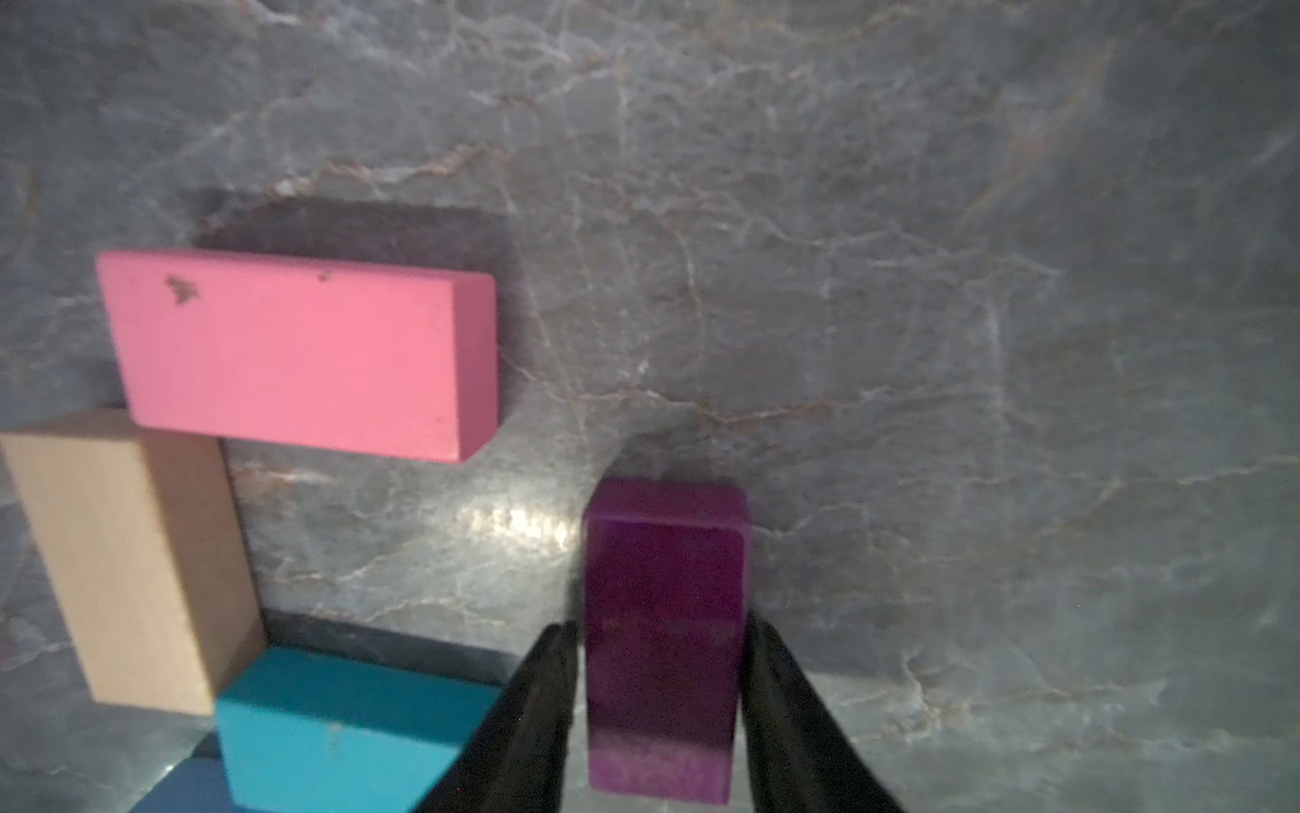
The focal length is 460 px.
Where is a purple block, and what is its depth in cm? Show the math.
Pixel: (665, 534)
Edges: (586, 636), (742, 646)
Size in pixels = sqrt((742 - 586)^2 + (646 - 636)^2) = 156 px
Real size ≈ 2.8 cm
Depth = focal length * real size / size in pixels = 460 * 2.8 / 156 = 8.3 cm
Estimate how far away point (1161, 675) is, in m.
0.090
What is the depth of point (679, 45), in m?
0.070
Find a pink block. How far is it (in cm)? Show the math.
Pixel: (327, 353)
Edges: (288, 443), (304, 259)
Size in pixels = sqrt((304 - 288)^2 + (443 - 259)^2) = 185 px
Real size ≈ 2.9 cm
Depth = focal length * real size / size in pixels = 460 * 2.9 / 185 = 7.2 cm
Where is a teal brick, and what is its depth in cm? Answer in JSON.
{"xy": [345, 735], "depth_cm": 9.5}
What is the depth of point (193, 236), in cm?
8.6
